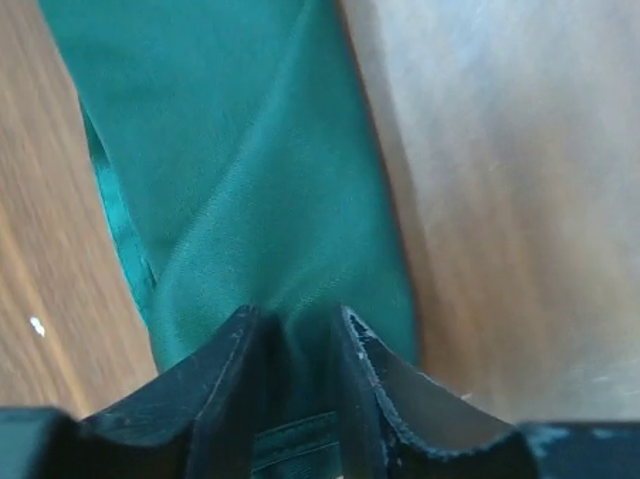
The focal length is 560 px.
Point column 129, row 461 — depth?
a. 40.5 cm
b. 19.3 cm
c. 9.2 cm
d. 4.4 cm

d

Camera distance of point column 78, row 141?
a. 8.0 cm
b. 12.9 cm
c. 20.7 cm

c

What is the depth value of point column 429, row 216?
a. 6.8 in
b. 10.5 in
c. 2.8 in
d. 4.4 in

a

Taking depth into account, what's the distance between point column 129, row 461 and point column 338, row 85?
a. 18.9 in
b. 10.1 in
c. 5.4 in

c

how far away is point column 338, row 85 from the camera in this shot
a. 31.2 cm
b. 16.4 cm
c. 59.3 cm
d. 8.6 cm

b

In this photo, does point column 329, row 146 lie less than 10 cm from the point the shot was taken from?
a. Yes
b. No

b

